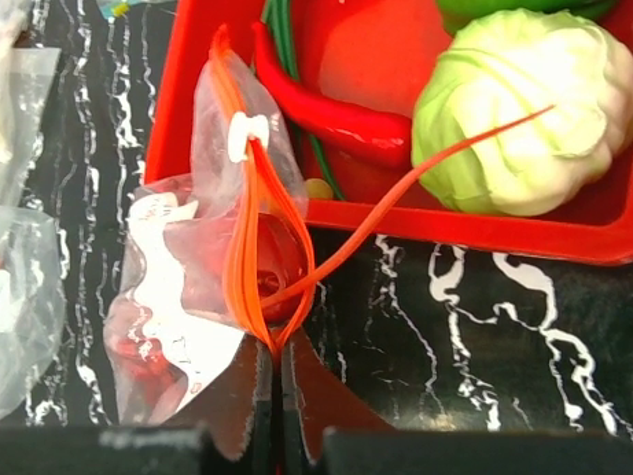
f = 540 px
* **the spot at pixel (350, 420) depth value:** 8.0 centimeters
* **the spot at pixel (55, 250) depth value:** 53.6 centimeters
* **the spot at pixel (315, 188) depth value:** 34.9 centimeters
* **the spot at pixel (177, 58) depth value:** 35.7 centimeters
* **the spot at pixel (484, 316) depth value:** 30.2 centimeters
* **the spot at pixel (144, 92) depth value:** 49.9 centimeters
